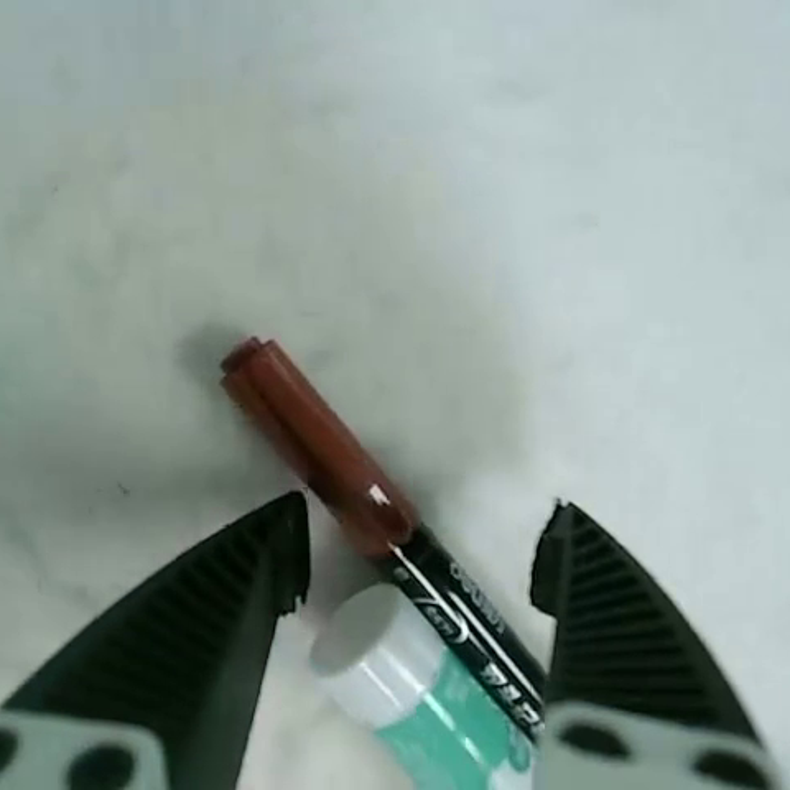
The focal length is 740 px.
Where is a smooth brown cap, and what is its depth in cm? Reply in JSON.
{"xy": [262, 382], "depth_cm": 13.4}
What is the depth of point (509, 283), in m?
0.157
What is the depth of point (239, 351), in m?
0.138
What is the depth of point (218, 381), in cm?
14.3
